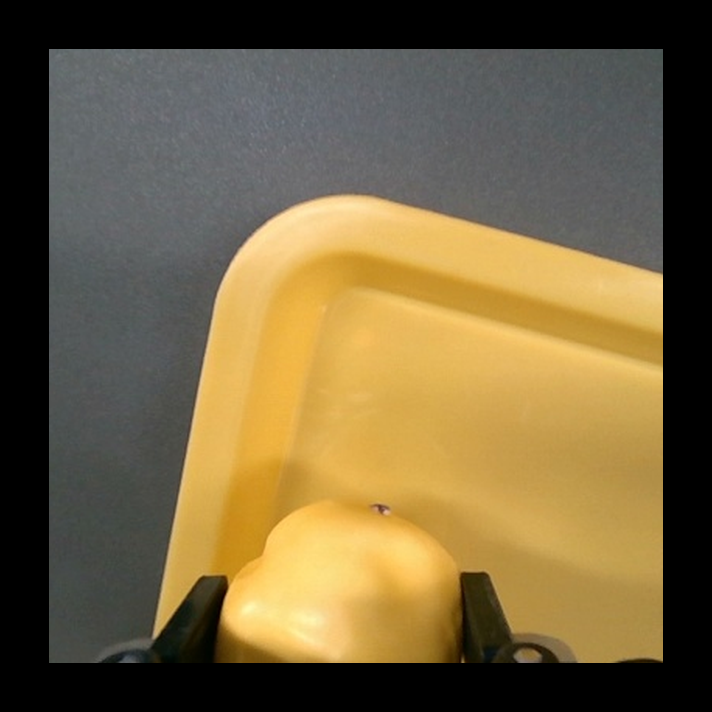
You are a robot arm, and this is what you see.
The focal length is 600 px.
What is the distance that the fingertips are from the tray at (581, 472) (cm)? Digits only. 8.5
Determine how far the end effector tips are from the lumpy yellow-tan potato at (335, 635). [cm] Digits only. 4.1
